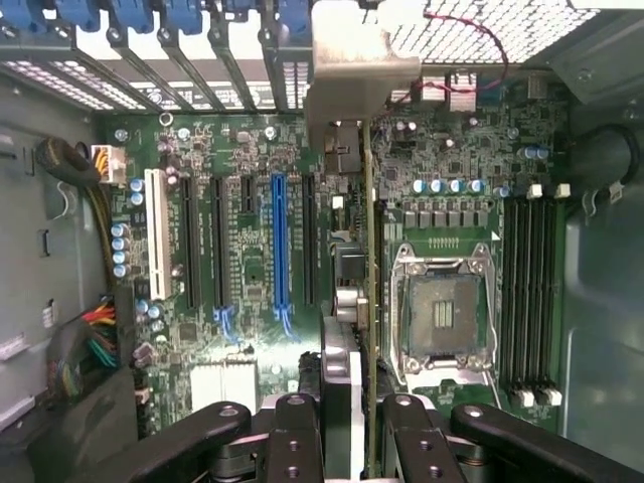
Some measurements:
<question>what depth is the surface at (630, 194) at
I need it in cm. Number only.</question>
<answer>23.1</answer>
<question>Estimate the true distance between the surface at (331, 212) and the surface at (181, 225). I need it in cm. Number only.</question>
<answer>10.3</answer>
<question>The surface at (281, 388) and the surface at (392, 428): which of them is farther from the lens?</question>
<answer>surface at (281, 388)</answer>
<question>What's the straight distance from the surface at (433, 150) over to the surface at (392, 428)? I need it in cm. Number only.</question>
<answer>22.3</answer>
<question>How far from the camera would you say the surface at (433, 150) is? I need it in cm. Number only.</question>
<answer>27.6</answer>
<question>Compare the depth of the surface at (74, 46) and the surface at (181, 225). Which is farther?</question>
<answer>surface at (181, 225)</answer>
<question>Tell me the distance from the viewpoint to the surface at (331, 212). I need it in cm. Number only.</question>
<answer>27.6</answer>
